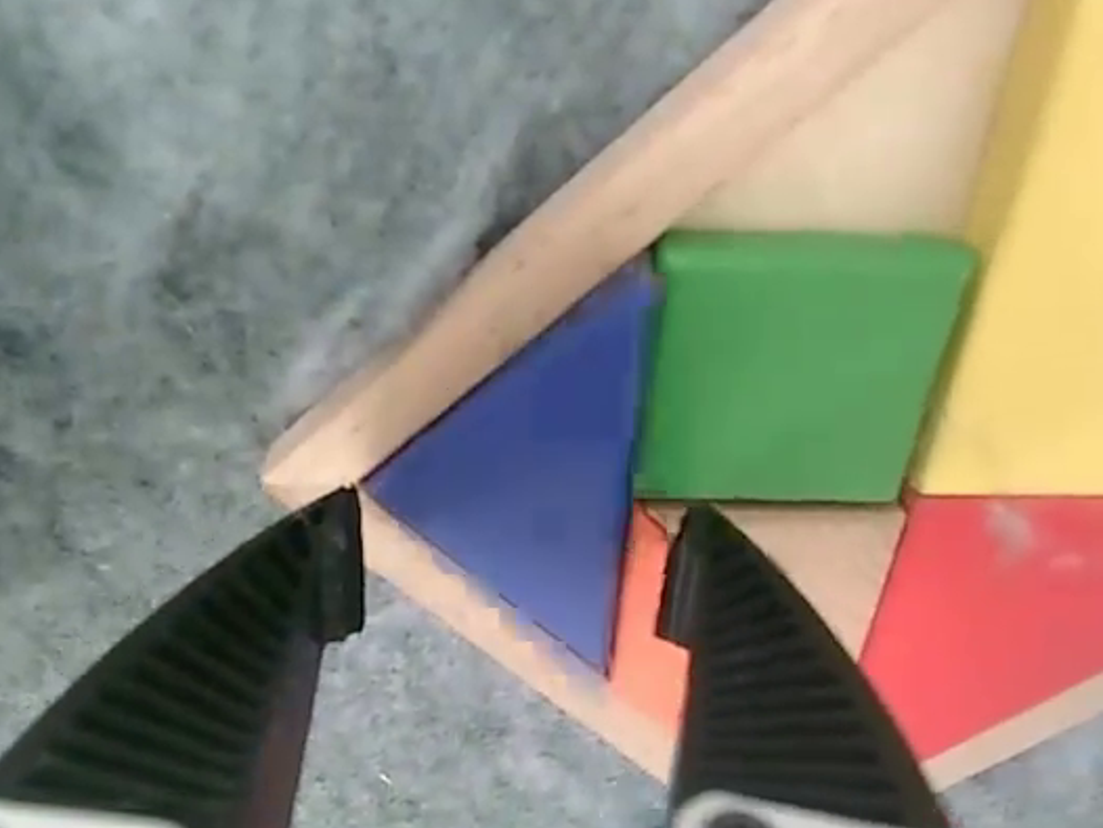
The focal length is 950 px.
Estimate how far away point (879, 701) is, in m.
0.09
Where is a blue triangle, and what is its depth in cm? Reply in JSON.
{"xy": [512, 483], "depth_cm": 12.8}
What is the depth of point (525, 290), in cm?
11.7
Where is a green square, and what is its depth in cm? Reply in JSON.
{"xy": [797, 342], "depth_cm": 11.6}
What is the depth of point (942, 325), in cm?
11.4
